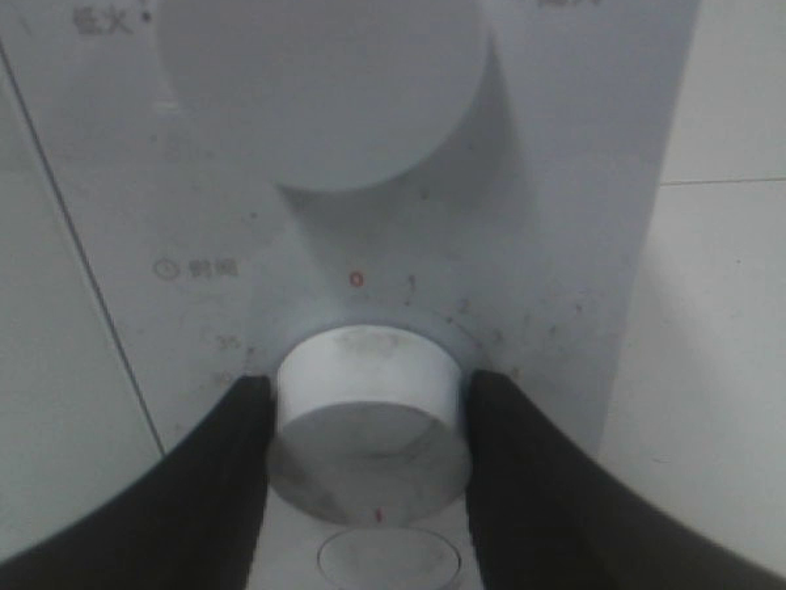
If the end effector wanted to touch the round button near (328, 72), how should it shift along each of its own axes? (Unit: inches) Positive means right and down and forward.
(-0.2, -2.5, -1.0)

